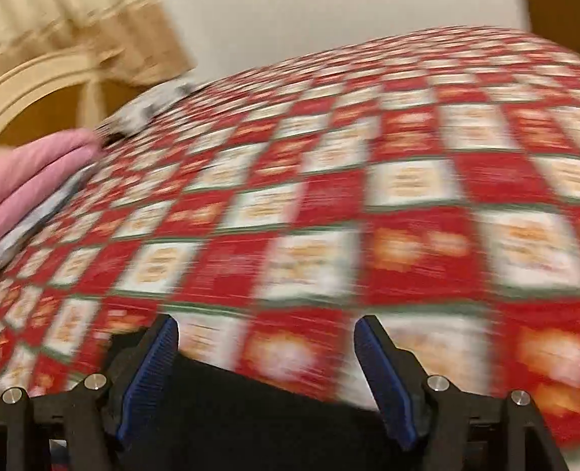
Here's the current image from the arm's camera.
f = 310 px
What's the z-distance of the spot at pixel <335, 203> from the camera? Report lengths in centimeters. 31.2
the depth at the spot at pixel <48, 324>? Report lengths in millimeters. 307
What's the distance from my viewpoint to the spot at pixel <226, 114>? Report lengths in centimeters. 74.8
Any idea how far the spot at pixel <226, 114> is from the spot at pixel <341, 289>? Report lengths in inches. 26.1
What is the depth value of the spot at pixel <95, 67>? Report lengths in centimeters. 111.3
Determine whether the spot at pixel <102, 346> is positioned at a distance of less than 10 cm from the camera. No.
